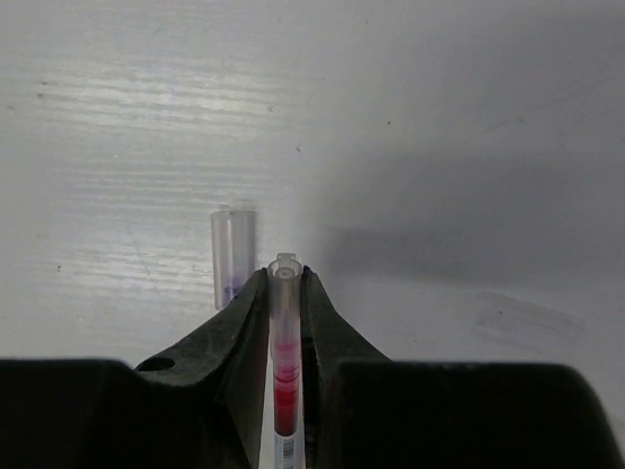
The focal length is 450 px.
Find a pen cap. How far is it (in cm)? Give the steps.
Location: (236, 220)
Edges: (213, 256), (255, 254)
Span in pixels = √((255 − 213)² + (256 − 254)²) = 42 px
True span ≈ 1.8 cm
Depth = focal length × true span / span in pixels = 450 × 1.8 / 42 = 19.3 cm
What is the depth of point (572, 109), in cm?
15.3
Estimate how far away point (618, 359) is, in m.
0.178
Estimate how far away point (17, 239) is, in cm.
19.3
